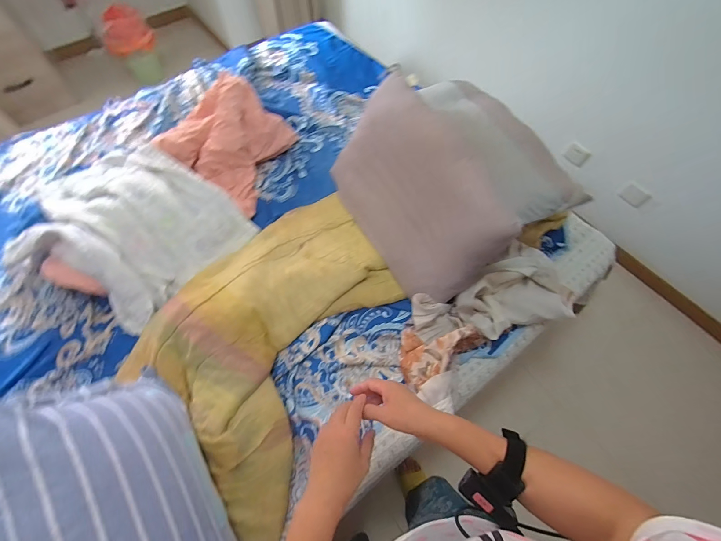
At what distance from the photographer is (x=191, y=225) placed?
1.005m

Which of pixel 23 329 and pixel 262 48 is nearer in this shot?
pixel 23 329

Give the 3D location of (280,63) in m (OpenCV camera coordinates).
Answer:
(-0.385, -0.995, 1.520)

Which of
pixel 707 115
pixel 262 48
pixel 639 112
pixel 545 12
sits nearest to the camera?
pixel 707 115

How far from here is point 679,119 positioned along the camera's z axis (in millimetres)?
923

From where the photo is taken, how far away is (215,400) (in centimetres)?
81.0

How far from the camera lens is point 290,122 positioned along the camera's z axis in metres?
1.347

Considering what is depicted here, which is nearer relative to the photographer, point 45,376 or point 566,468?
point 566,468

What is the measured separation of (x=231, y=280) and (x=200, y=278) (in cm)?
11.3

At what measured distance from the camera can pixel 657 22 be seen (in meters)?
0.896

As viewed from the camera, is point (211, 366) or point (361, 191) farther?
point (361, 191)

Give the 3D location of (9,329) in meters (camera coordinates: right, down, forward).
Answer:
(-1.091, 0.184, 0.981)

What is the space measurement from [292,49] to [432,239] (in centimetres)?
136.3

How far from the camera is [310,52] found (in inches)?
62.23

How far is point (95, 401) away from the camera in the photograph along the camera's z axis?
63.4cm

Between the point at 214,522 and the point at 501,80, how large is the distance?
7.079ft

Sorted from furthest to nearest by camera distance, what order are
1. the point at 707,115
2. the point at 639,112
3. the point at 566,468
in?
the point at 639,112 → the point at 707,115 → the point at 566,468

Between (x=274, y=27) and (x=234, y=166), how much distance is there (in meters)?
1.710

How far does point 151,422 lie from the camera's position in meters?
0.653

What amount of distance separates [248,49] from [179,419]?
1682 mm

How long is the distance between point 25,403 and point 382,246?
2.901ft

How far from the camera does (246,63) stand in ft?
4.925

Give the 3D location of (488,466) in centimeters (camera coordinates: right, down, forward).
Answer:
(15.7, 24.0, 38.7)
